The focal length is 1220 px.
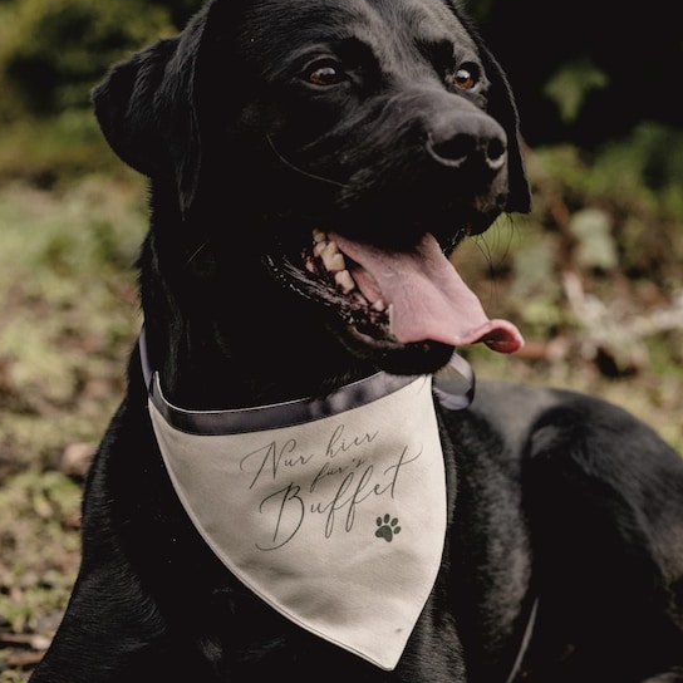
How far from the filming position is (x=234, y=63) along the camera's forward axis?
271 cm

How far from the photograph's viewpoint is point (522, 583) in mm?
3390

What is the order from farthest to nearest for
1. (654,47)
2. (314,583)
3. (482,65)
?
(654,47) → (482,65) → (314,583)

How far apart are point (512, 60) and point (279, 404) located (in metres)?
6.84

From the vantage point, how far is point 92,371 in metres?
6.48

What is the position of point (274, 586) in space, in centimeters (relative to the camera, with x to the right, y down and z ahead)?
(-14, 52, 257)

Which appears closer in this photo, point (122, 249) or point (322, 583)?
point (322, 583)

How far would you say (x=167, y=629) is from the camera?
2.57 metres

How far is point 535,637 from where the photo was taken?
3.52 m

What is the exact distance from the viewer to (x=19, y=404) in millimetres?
5896

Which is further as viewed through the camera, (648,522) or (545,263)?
(545,263)

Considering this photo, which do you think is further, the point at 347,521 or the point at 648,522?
the point at 648,522

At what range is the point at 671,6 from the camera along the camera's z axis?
28.3 ft

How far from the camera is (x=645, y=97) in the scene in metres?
9.07

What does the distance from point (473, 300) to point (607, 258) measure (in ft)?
17.2

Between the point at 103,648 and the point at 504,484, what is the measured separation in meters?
1.30

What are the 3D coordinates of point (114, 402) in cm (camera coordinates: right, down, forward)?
(-115, 31, 617)

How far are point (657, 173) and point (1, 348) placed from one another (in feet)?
15.6

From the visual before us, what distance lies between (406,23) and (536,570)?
1610 millimetres

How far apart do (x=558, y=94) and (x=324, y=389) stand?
20.2 feet

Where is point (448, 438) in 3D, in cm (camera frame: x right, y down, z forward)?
(28, 25, 314)

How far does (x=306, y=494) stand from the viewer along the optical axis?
270 cm

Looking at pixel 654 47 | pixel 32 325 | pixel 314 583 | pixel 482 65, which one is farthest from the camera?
pixel 654 47
